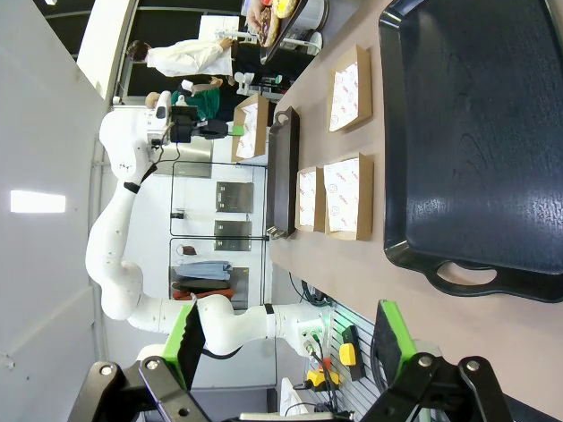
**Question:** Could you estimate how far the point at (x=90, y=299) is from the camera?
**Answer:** About 3509 mm

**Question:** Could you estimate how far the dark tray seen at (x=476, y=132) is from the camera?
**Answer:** About 298 mm

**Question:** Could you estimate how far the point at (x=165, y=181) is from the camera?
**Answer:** About 3998 mm

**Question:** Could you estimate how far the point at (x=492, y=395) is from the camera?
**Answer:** About 68 mm

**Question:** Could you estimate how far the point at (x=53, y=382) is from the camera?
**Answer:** About 2206 mm

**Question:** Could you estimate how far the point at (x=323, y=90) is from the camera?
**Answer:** About 745 mm

